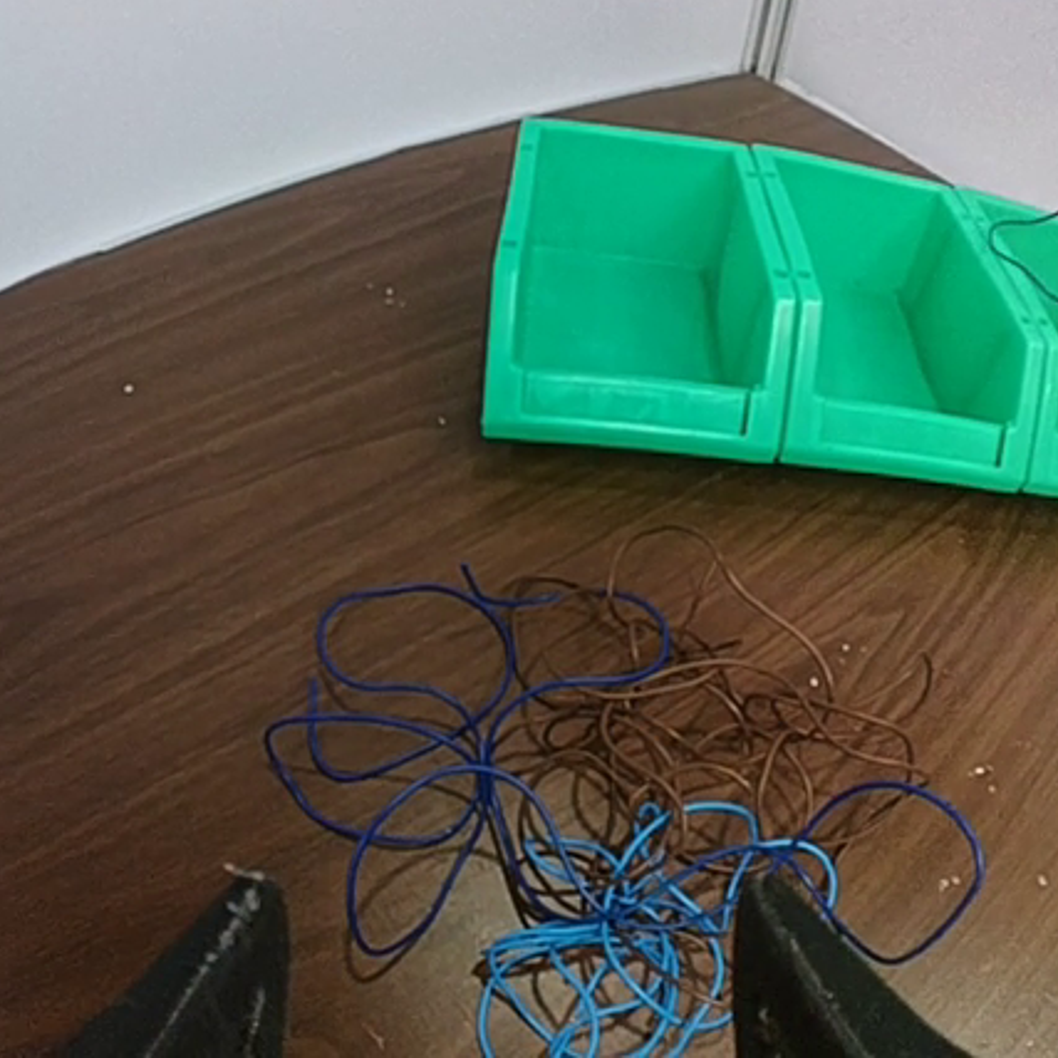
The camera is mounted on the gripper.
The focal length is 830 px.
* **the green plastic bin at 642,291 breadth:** 12 centimetres
